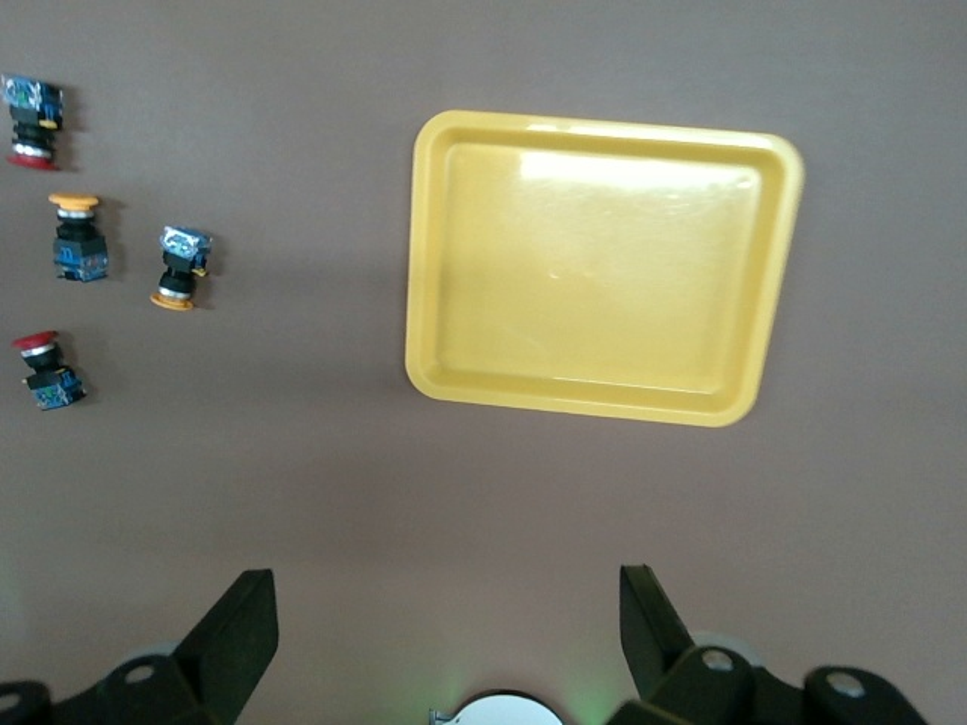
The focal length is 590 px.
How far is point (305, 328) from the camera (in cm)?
59.0
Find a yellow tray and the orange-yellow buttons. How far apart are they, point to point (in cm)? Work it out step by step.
Yellow tray: at (574, 396), depth ~ 56.7 cm
Orange-yellow buttons: at (71, 234), depth ~ 55.0 cm
Offset across the image ~ 50.4 cm
Depth offset = 56.7 - 55.0 = 1.7 cm
Straight-line distance = sqrt(offset across the image**2 + depth offset**2) = sqrt(50.4**2 + 1.7**2) = 50.4 cm
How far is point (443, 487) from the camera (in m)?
0.623
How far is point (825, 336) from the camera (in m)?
0.546
